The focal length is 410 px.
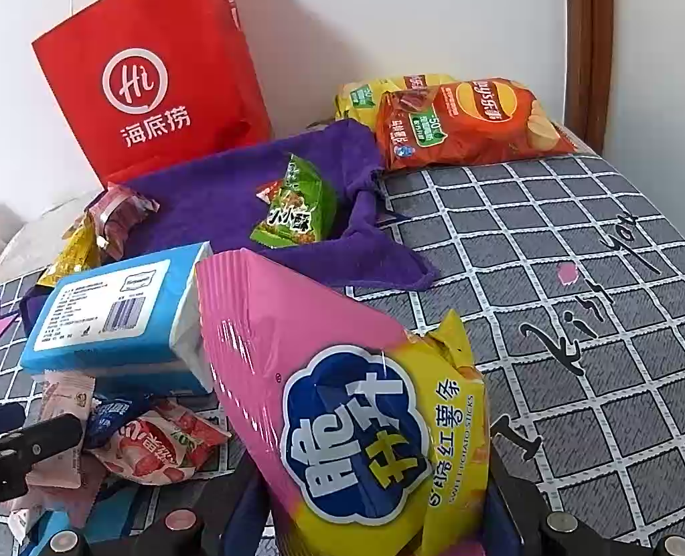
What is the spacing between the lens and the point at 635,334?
21.2 cm

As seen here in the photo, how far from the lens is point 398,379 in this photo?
0.08 meters

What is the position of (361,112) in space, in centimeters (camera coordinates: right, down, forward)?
(1.9, -19.2, 45.1)

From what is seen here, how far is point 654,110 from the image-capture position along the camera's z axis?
15.54 inches

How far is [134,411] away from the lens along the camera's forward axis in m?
0.22

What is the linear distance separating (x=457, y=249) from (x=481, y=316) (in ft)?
0.23

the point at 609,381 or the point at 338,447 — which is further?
the point at 609,381

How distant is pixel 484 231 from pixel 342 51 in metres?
0.36

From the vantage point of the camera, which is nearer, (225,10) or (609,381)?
(609,381)

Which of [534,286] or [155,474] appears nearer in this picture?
[155,474]

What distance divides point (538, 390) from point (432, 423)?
0.15 metres

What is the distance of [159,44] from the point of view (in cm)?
36.6

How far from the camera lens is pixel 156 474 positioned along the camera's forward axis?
0.19 meters

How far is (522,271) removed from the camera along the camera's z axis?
0.882ft

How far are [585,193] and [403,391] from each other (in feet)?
1.14

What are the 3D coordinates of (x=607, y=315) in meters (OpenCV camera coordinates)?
(0.172, 0.019, 0.228)

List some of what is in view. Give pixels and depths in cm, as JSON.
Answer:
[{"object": "checked tablecloth", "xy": [632, 350], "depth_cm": 20.5}]

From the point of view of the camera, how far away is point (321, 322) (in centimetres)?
9.0
